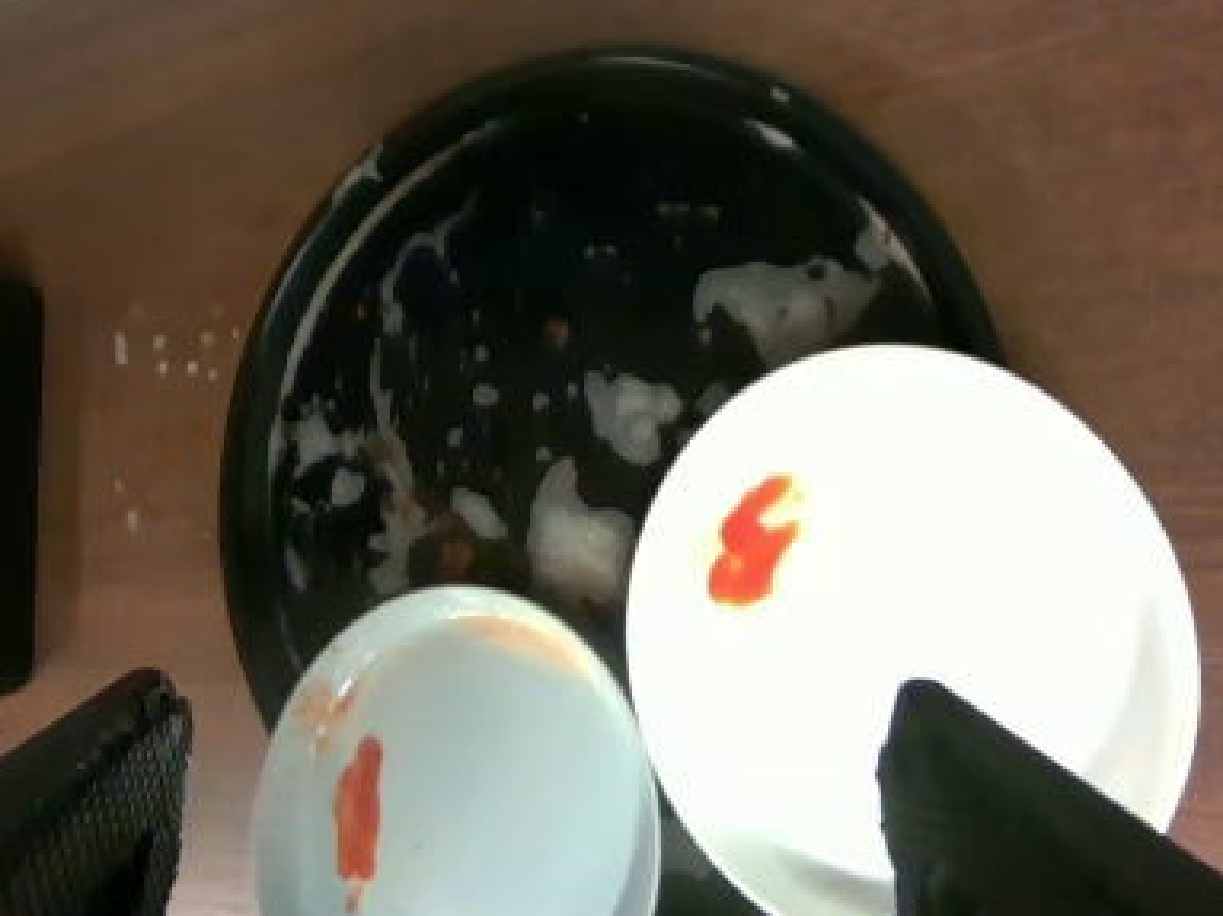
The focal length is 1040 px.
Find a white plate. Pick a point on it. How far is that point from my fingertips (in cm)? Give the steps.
Where the fingertips would meet: pixel (525, 728), depth ≈ 9.5 cm
White plate: pixel (978, 572), depth ≈ 33.3 cm
Ahead = object depth - fingertip depth = 33.3 - 9.5 = 23.8 cm
Right of the fingertips ≈ 14.6 cm
Down from the fingertips ≈ 3.8 cm
Distance = √(ahead² + right² + down²) = √(23.8² + 14.6² + 3.8²) = 28.2 cm
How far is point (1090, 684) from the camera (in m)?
0.312
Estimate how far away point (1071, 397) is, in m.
0.338
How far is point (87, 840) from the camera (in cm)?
7.6
